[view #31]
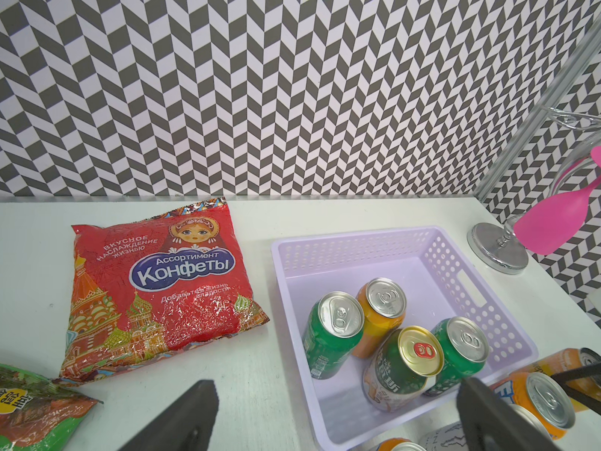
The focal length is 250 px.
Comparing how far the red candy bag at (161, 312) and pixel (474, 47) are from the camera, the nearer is the red candy bag at (161, 312).
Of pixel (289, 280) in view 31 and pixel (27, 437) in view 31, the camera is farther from pixel (289, 280) in view 31.
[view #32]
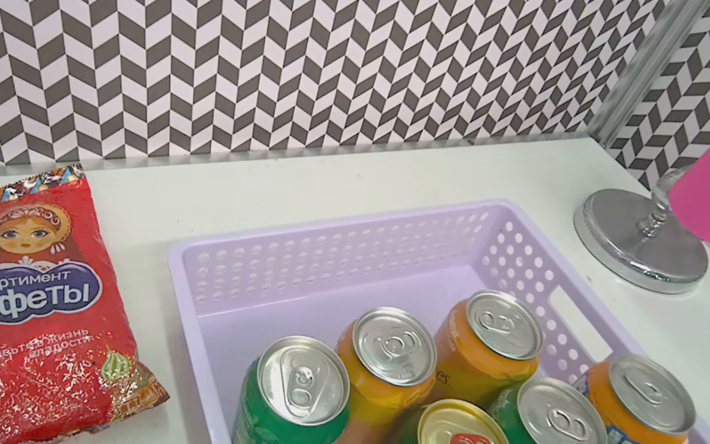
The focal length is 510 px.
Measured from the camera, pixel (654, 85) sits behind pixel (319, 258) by 41.3 cm.
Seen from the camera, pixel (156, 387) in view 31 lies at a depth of 30.5 cm.
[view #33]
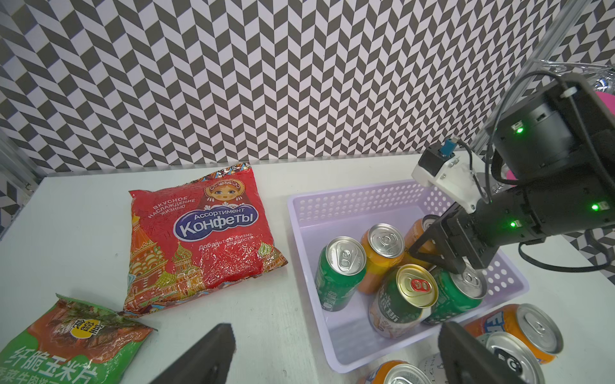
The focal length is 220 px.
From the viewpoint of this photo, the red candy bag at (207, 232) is 34.1 cm away.
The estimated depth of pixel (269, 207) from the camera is 46.4 cm.
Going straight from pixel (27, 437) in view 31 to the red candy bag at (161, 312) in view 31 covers 13.2 cm.
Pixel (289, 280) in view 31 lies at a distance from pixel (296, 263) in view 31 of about 3.6 cm.
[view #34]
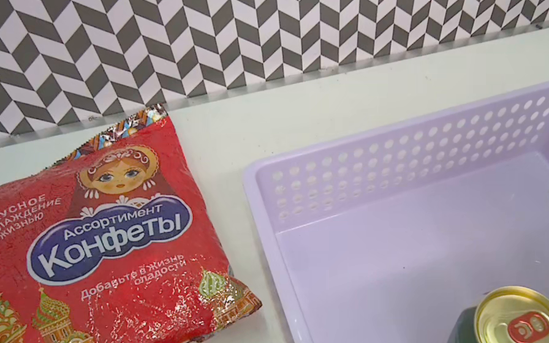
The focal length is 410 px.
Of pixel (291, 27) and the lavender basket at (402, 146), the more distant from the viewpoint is pixel (291, 27).
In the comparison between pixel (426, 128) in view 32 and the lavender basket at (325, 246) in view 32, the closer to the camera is the lavender basket at (325, 246) in view 32.
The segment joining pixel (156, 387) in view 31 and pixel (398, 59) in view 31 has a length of 61.7 cm.
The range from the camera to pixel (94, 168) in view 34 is 40.9 cm.
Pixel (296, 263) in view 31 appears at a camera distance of 42.7 cm.
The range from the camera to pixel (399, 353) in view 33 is 32.6 cm.
